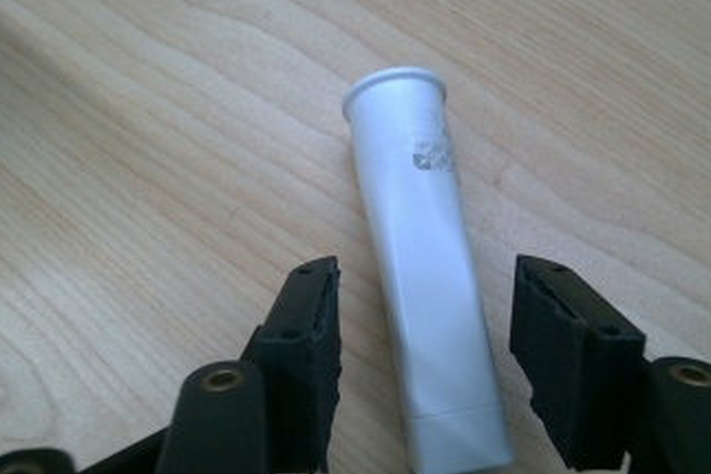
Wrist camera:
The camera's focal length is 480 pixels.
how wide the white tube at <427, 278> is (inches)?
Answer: Probably around 0.8 inches.
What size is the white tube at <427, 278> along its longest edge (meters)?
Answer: I'd guess 0.087 meters.
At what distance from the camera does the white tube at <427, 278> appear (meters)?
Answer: I'd estimate 0.100 meters.
